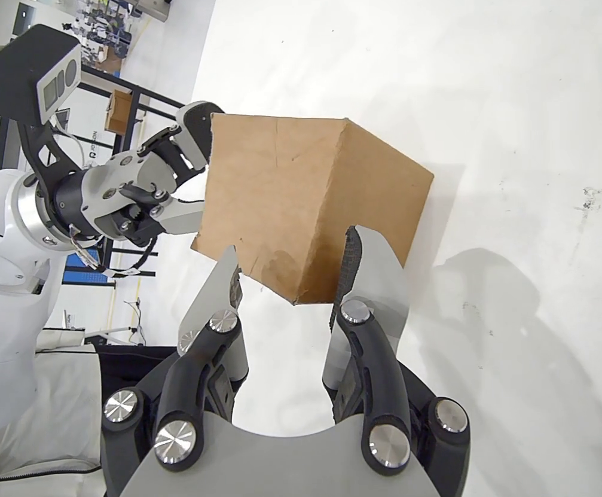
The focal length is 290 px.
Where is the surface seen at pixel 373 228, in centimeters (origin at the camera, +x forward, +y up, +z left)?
(14.2, 0.8, -3.4)

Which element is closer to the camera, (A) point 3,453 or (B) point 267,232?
(B) point 267,232

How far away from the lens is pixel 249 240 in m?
0.149

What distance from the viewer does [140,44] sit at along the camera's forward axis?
151.48 inches

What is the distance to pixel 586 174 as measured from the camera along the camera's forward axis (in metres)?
0.115

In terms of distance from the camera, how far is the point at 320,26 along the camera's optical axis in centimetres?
26.2

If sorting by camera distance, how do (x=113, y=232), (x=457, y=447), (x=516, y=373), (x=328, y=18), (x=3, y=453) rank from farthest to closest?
1. (x=3, y=453)
2. (x=328, y=18)
3. (x=113, y=232)
4. (x=516, y=373)
5. (x=457, y=447)

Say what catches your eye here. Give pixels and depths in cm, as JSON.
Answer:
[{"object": "carton", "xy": [288, 195], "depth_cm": 13.2}]

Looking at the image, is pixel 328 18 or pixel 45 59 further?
pixel 328 18

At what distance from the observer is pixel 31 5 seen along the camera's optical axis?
3.396 meters

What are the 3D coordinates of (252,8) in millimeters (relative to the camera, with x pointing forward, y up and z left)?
(374, 316, 67)

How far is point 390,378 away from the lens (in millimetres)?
67

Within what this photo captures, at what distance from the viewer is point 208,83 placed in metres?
0.466

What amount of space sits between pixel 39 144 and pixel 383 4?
0.274 m

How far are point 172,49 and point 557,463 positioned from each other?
402.5cm

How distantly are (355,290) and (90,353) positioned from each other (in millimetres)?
851

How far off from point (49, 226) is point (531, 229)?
32.0 centimetres

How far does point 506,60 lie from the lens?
143mm
